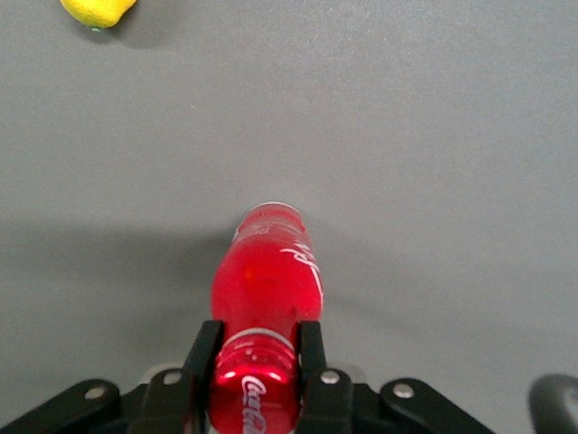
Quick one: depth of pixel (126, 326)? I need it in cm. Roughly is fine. 31 centimeters
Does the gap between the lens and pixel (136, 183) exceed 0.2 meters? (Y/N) Y
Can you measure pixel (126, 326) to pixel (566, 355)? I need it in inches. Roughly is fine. 13 inches
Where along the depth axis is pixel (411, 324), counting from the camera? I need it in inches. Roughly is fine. 13 inches
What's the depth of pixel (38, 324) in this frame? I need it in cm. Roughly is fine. 30 centimeters
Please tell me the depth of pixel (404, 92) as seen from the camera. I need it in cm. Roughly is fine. 28 centimeters
